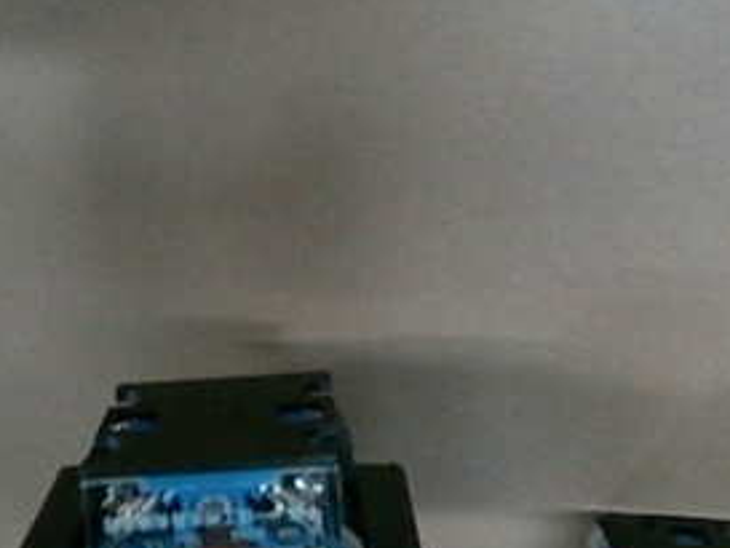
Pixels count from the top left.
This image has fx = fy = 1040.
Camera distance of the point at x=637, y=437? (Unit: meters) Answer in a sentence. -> The photo places the point at x=637, y=437 at a depth of 0.18 metres.
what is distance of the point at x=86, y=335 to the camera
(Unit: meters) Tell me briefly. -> The point at x=86, y=335 is at a depth of 0.17 metres.
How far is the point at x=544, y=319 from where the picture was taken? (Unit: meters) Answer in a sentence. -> The z-distance from the camera to the point at x=544, y=319 is 0.17 metres.
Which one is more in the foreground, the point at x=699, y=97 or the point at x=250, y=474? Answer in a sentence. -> Depth-wise, of the point at x=699, y=97 and the point at x=250, y=474, the nearer is the point at x=250, y=474.
